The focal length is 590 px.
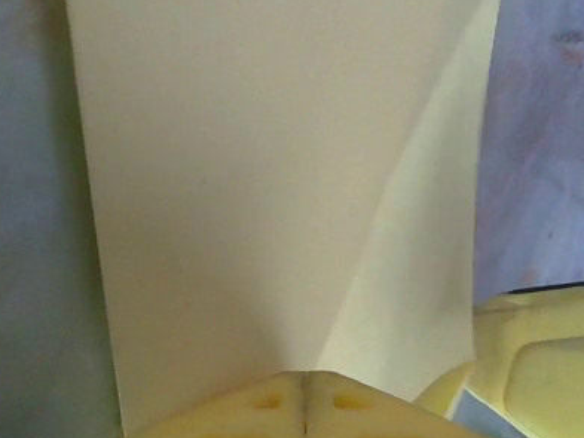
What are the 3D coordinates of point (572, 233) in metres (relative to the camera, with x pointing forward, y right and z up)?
(0.296, 0.144, -0.007)

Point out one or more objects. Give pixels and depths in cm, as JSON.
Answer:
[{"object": "sheet", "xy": [269, 155], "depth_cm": 8.1}]

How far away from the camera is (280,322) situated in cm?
9.2

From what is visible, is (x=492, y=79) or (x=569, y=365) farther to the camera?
(x=492, y=79)

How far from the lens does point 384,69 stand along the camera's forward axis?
0.10 metres

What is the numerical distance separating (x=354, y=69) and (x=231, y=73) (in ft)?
0.09

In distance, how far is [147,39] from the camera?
0.06 meters

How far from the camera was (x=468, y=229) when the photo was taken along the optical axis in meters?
0.16

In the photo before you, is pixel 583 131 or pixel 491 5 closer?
pixel 491 5

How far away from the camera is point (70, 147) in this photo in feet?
0.19

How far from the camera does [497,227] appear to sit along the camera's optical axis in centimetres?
18.3

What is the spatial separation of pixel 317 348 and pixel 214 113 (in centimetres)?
5.0

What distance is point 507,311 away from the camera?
0.16 meters

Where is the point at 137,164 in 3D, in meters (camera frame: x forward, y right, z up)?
(0.063, -0.017, 0.006)

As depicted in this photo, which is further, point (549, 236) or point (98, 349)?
point (549, 236)

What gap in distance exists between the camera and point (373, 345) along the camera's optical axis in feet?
0.40

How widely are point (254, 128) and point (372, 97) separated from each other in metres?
0.03
